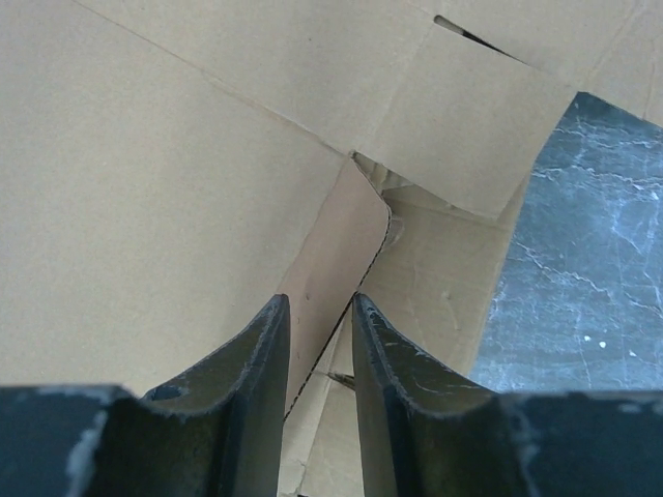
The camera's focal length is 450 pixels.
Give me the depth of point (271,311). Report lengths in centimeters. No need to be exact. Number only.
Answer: 13
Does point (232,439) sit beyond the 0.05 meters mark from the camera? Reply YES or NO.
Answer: YES.
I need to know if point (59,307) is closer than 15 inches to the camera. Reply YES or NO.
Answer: YES.
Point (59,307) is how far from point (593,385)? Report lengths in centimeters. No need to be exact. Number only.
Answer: 25
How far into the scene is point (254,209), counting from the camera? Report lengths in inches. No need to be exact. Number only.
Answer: 8
